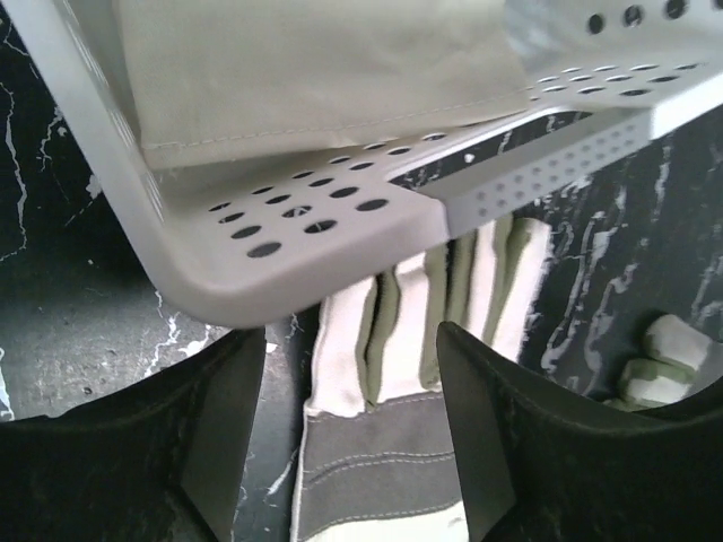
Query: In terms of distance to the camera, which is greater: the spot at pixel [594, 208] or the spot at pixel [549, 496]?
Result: the spot at pixel [594, 208]
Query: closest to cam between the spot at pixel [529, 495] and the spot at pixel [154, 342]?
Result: the spot at pixel [529, 495]
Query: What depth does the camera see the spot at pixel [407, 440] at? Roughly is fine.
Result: approximately 23 centimetres
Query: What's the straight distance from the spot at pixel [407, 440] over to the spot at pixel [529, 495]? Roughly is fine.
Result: approximately 17 centimetres
